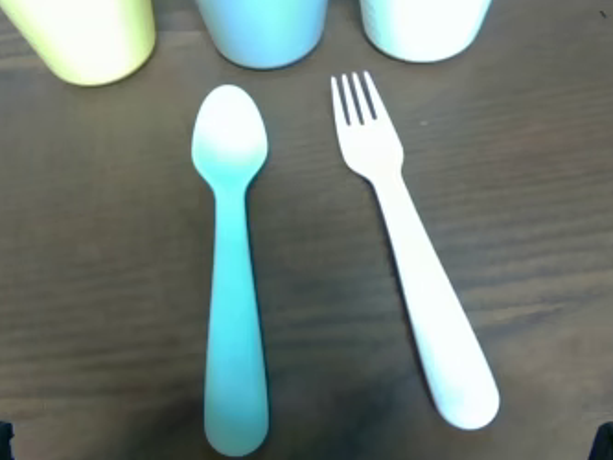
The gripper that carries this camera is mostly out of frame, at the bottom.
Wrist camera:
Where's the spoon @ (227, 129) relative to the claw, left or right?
Left

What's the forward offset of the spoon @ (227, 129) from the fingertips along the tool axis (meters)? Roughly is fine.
0.19 m

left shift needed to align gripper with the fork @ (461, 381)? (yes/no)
No

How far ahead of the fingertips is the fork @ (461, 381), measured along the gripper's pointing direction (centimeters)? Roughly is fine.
9 cm

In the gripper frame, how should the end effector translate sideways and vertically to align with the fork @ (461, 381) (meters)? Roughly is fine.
Right by 0.06 m, down by 0.06 m

